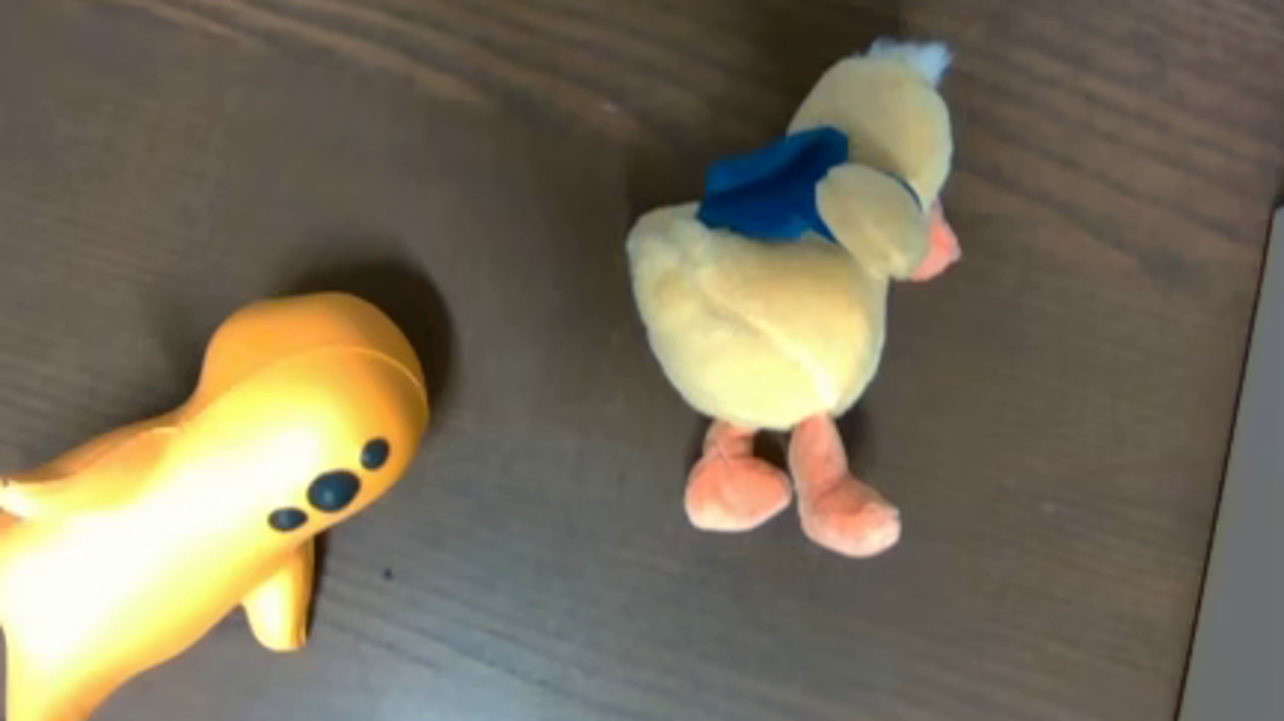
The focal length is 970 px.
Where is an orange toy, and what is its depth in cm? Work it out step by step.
Position in the image: (152, 532)
Edges: (9, 659), (419, 375)
Size in pixels = sqrt((419 - 9)^2 + (659 - 375)^2) = 499 px
Physical size: about 12.8 cm
Distance = focal length * physical size / size in pixels = 970 * 12.8 / 499 = 24.9 cm
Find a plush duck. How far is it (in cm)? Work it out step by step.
Position in the image: (766, 265)
Edges: (788, 127), (807, 536)
Size in pixels = sqrt((807 - 788)^2 + (536 - 127)^2) = 409 px
Physical size: about 11.3 cm
Distance = focal length * physical size / size in pixels = 970 * 11.3 / 409 = 26.8 cm
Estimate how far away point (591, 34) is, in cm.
31.4
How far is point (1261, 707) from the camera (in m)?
0.274
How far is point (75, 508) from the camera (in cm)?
23.2
